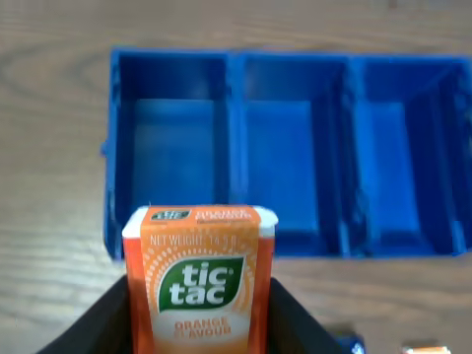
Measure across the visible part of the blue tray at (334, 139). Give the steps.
Real size: about 17.3 cm
Edges: (300, 54), (301, 256)
Size in pixels = sqrt((301 - 300)^2 + (256 - 54)^2) = 202 px
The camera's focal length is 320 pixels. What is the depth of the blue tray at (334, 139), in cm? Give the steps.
Depth = focal length * real size / size in pixels = 320 * 17.3 / 202 = 27.4 cm
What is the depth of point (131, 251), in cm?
7.3
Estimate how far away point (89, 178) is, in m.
0.32
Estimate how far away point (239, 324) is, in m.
0.08
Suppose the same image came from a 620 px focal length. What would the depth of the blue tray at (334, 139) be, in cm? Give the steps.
Depth = focal length * real size / size in pixels = 620 * 17.3 / 202 = 53.1 cm
